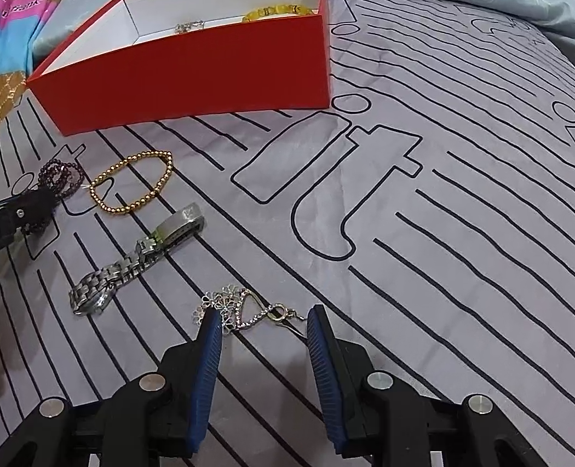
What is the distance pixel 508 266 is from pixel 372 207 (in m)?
0.076

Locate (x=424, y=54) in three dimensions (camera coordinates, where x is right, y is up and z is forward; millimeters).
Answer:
(113, 144, 233)

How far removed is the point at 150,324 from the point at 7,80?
487 mm

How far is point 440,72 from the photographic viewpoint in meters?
0.218

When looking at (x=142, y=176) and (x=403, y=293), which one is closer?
(x=403, y=293)

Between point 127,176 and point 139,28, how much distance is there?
0.818ft

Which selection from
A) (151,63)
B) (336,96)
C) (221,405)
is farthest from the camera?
(336,96)

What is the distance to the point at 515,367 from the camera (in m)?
0.116

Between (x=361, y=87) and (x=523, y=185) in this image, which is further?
(x=361, y=87)

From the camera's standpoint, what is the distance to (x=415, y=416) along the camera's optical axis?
0.214ft

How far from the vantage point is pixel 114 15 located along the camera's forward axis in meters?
0.280

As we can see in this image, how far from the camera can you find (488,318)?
0.130m

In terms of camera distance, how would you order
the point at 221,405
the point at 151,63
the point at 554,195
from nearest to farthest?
the point at 221,405
the point at 554,195
the point at 151,63

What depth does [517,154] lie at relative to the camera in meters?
0.171

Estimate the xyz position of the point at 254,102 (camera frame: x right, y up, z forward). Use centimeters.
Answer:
(-2.1, 8.5, 20.9)

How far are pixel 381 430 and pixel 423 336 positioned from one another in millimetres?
78

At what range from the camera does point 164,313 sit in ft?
0.503

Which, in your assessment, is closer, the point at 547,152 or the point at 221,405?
the point at 221,405

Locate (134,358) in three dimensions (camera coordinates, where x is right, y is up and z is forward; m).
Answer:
(-0.072, -0.060, 0.143)

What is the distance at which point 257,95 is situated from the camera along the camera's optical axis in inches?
8.02

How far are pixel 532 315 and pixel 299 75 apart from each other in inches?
7.11

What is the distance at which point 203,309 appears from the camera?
152 mm

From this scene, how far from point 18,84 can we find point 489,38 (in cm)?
59.9
